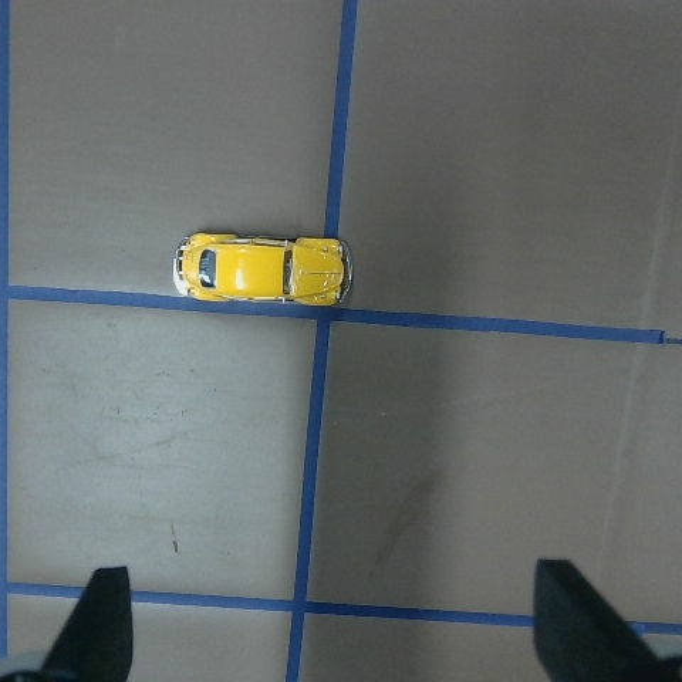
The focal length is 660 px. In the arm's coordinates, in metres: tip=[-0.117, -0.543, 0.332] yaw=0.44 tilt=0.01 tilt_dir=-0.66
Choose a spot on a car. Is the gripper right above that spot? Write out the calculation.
Car: at (306, 270)
Going straight down, the gripper lands at: (294, 364)
Gap right in the image ≈ 0.008 m
Gap up in the image ≈ 0.071 m
Image right, in the arm's axes = (cos(yaw), sin(yaw)) = (cos(0.44), sin(0.44)) = (0.905, 0.426)
Image up, in the arm's axes = (-sin(yaw), cos(yaw)) = (-0.426, 0.905)
Move = gap right × image right + gap up × image up = 0.008 × (0.905, 0.426) + 0.071 × (-0.426, 0.905) = (-0.023, 0.068) m
Goal = tip + move = (-0.117, -0.543) + (-0.023, 0.068) = (-0.140, -0.475) m
Length of the move = √((-0.023)² + 0.068²) = 0.072 m
Lined up (within 0.02 m)? 0.072 ≥ 0.02, so no
